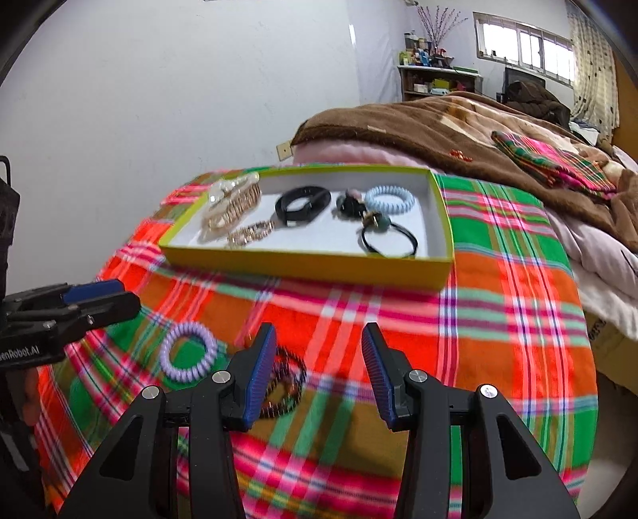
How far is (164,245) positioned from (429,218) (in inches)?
10.64

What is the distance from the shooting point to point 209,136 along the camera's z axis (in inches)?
34.01

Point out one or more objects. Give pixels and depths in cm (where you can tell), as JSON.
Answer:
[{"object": "dark beaded bracelet", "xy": [285, 385]}, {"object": "purple coil tie", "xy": [188, 356]}, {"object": "yellow-green box lid", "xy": [302, 266], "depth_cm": 18.5}, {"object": "plaid cloth", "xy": [499, 320], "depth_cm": 13.9}]

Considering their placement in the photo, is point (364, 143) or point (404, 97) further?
point (404, 97)

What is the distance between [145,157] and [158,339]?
2.856 ft

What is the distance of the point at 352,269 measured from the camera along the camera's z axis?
0.175 meters

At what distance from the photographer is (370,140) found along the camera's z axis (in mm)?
427

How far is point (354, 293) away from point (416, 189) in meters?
0.158

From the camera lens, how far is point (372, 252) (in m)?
0.204

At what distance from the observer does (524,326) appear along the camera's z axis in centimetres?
12.9

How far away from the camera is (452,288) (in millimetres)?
168

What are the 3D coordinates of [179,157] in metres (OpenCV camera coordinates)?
(-0.555, -0.449, 0.808)

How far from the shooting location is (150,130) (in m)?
0.656

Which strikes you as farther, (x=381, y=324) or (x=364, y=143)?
(x=364, y=143)

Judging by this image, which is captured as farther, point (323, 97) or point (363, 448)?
point (323, 97)

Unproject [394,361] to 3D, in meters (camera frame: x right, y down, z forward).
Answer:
(0.030, 0.036, 0.087)

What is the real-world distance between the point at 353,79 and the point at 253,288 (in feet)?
5.635

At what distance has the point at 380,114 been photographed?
0.476 metres
